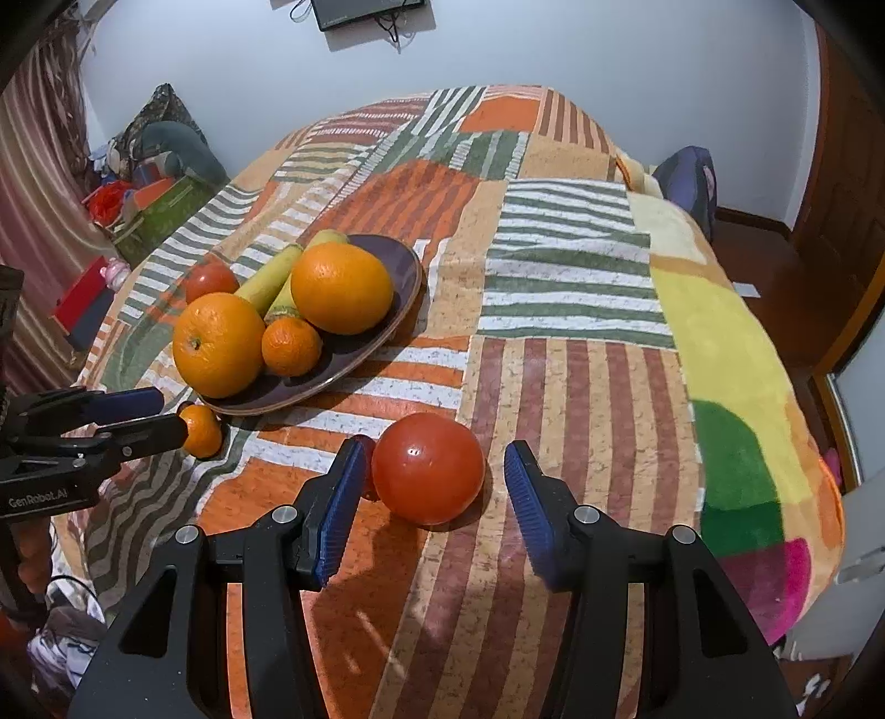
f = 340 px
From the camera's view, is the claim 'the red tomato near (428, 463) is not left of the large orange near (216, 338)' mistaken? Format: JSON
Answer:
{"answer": "no"}
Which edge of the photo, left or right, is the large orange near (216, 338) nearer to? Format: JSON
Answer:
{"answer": "left"}
